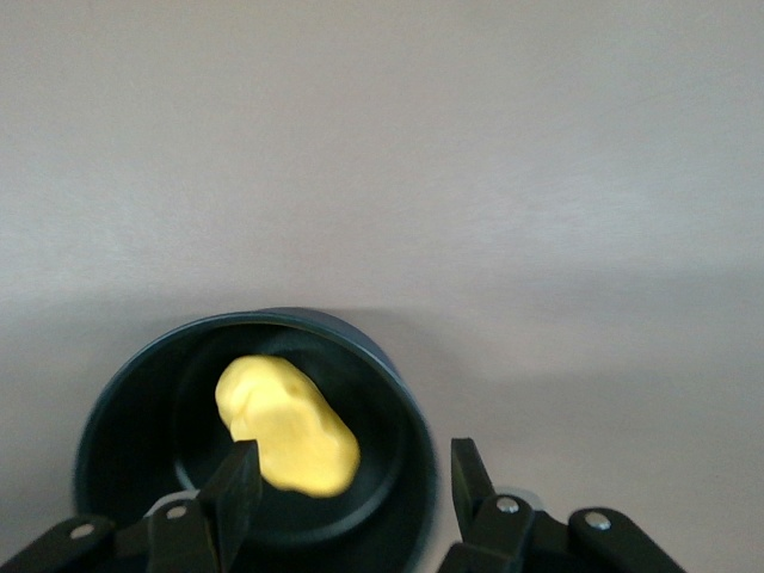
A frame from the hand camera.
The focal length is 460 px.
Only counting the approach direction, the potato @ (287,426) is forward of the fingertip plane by 8.2 cm.
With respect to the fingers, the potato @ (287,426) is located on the left.
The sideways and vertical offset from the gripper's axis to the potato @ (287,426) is 4.1 cm to the left and 2.4 cm down.
